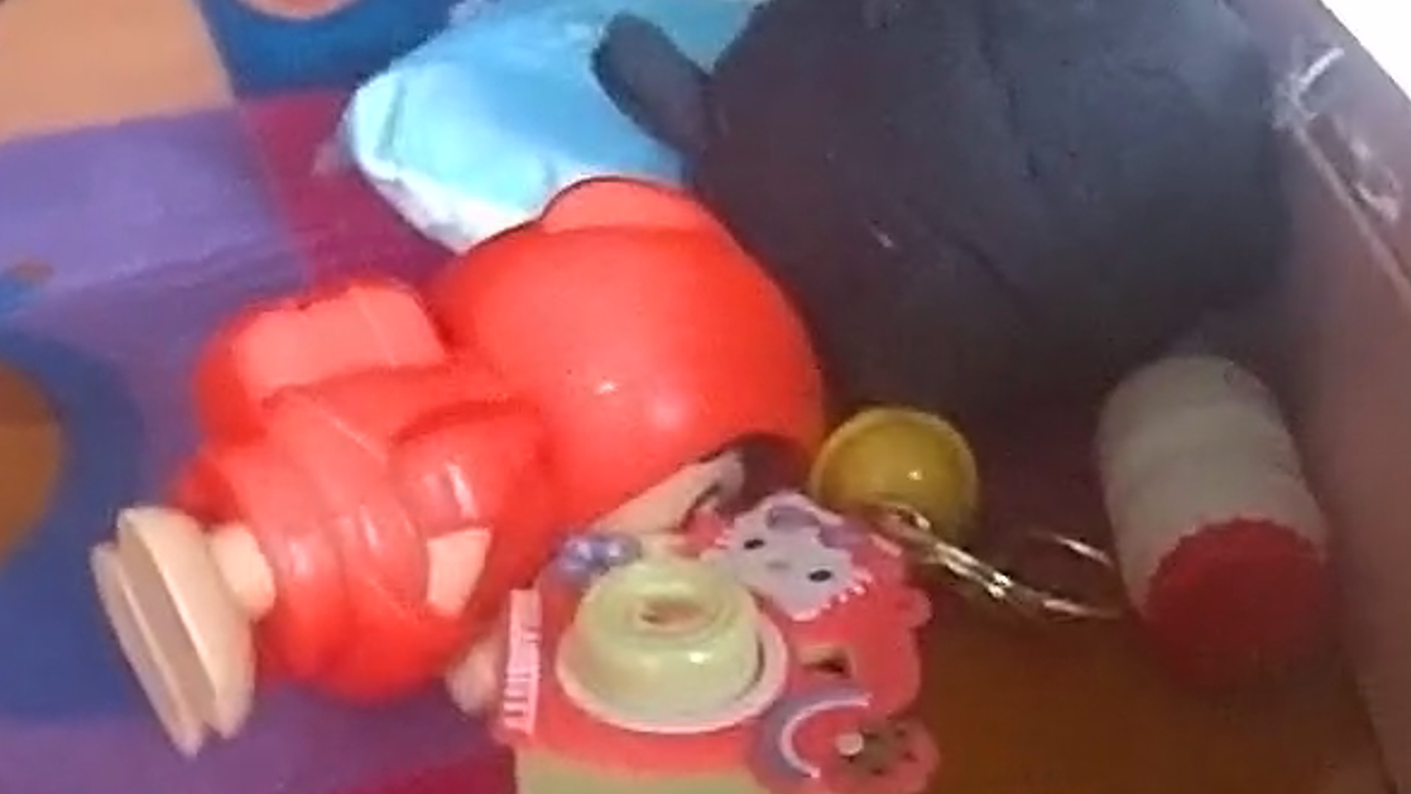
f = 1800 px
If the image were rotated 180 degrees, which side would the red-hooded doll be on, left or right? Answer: Right.
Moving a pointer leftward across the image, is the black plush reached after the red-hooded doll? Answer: No.
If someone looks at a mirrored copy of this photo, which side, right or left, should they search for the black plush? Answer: Left.
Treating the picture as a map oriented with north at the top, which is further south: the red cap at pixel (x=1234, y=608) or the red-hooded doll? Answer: The red cap.
